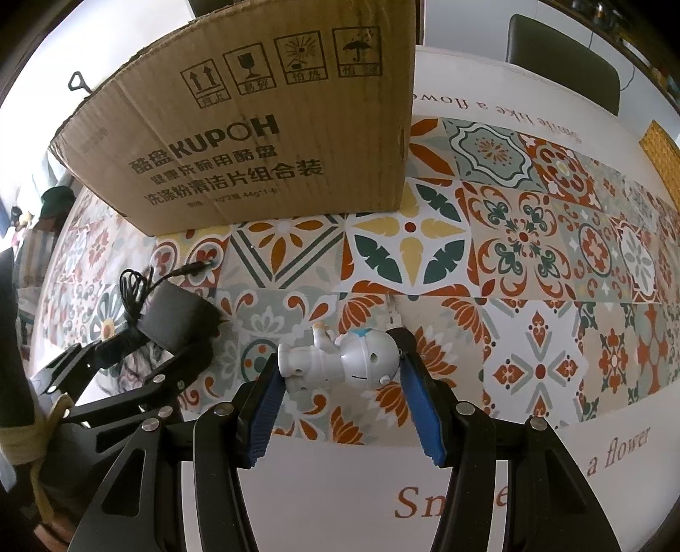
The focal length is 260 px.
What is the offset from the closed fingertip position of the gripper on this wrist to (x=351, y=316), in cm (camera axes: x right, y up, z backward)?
(0.3, 2.1, -3.0)

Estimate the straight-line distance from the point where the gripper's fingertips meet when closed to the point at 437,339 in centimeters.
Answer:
5.9

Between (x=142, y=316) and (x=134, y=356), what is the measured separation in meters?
0.052

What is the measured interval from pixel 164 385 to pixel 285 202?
0.443 ft

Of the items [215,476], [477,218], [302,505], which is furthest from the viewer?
[477,218]

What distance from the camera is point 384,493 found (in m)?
0.121

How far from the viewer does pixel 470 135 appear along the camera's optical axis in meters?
0.206

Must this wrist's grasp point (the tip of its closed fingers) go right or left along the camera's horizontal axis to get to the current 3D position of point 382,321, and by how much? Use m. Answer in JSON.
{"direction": "right", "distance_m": 0.022}

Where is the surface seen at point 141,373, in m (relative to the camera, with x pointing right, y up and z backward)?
(-0.167, -0.067, -0.161)

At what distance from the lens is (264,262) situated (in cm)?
17.9

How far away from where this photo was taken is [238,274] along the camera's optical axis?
178 millimetres

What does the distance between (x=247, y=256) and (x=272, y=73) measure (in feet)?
0.429

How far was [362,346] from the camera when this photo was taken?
0.102 meters

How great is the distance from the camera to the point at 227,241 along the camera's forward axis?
0.190 meters

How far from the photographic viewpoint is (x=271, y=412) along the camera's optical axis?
0.089m

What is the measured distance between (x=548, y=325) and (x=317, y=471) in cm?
18.0

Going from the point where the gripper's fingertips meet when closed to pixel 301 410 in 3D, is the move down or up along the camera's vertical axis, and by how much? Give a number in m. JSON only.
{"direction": "down", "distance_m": 0.034}

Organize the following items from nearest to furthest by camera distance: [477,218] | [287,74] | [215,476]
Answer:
[215,476], [287,74], [477,218]

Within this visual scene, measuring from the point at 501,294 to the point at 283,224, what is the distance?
0.163 metres

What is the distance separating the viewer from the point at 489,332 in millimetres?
146

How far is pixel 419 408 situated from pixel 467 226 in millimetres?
139

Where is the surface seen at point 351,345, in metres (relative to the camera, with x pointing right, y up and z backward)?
(0.003, -0.021, -0.104)

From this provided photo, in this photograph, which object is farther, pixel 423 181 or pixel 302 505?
pixel 423 181

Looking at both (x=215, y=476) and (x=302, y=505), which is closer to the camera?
(x=215, y=476)

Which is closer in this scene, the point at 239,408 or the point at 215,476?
the point at 215,476

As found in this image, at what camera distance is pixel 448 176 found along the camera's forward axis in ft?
0.620

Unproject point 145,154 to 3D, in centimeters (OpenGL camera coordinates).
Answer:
(-11.7, 8.1, -10.4)
